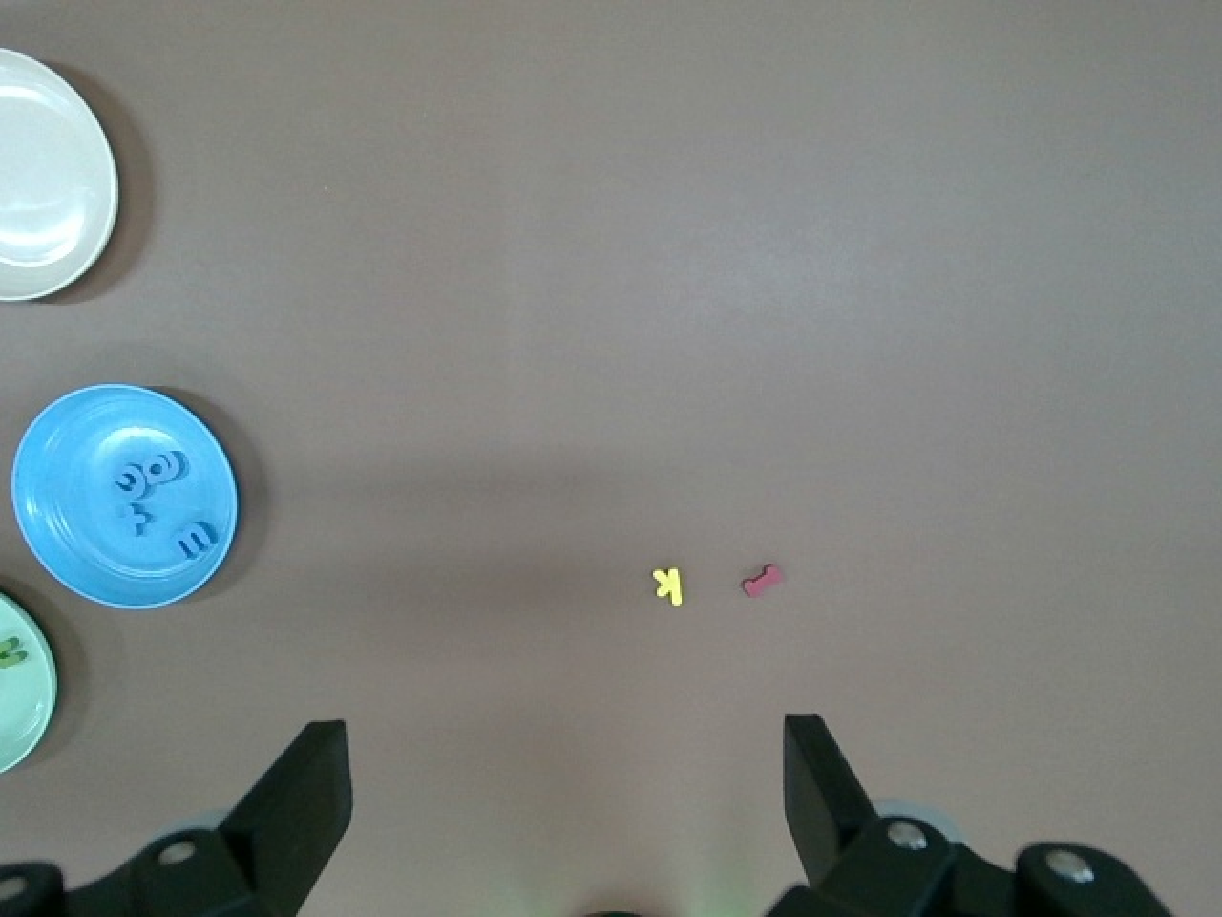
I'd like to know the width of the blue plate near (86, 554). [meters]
0.199 meters

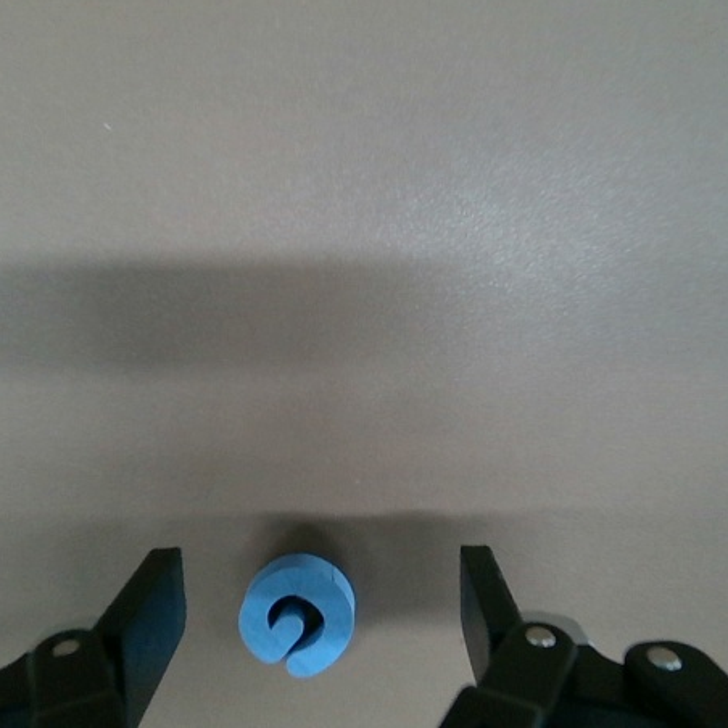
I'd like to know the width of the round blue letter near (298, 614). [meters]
0.032 meters

